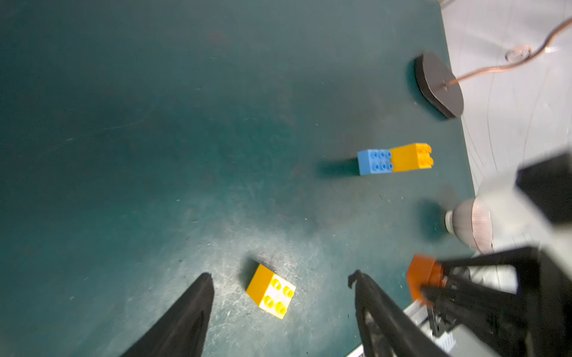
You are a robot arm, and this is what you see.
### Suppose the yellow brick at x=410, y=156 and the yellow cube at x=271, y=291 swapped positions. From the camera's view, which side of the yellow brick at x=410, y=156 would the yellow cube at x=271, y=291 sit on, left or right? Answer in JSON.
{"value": "right"}

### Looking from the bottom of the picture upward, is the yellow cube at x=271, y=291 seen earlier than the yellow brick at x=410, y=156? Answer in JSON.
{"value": "yes"}

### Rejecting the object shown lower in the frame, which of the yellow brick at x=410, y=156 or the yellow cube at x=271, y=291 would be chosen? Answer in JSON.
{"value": "the yellow brick"}

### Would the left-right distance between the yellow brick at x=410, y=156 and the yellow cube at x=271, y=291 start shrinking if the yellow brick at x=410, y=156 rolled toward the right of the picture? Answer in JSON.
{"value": "no"}

